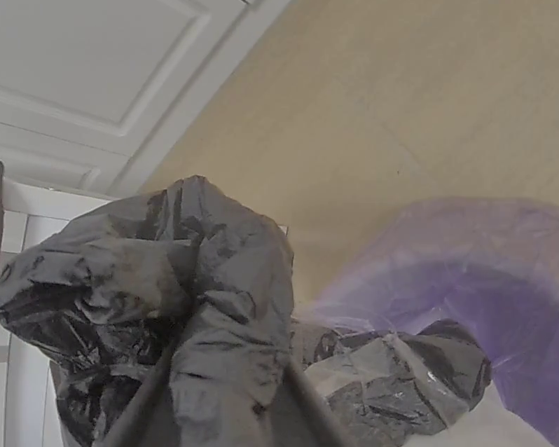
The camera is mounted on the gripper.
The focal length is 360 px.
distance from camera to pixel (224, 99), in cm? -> About 70.0 centimeters
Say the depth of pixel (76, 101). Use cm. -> About 54.5 centimeters
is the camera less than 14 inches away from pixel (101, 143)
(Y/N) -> N
